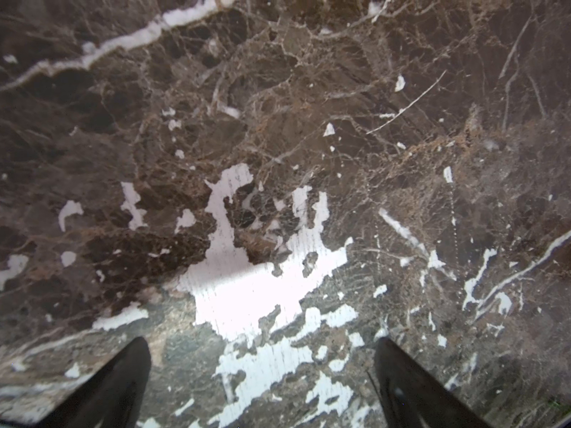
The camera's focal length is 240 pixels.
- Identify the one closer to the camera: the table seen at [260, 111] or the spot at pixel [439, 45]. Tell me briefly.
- The table seen at [260, 111] is closer to the camera.
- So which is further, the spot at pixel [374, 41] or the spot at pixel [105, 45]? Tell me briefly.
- The more distant is the spot at pixel [374, 41].
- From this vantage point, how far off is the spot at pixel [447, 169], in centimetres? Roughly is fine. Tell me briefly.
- The spot at pixel [447, 169] sits about 17 cm away.
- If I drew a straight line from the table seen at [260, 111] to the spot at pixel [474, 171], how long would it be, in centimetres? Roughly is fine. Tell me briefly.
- ~16 cm
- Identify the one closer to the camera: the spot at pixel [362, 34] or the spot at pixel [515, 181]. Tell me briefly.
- The spot at pixel [362, 34] is nearer.
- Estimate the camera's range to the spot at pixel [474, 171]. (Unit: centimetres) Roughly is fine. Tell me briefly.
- Close to 18 cm.
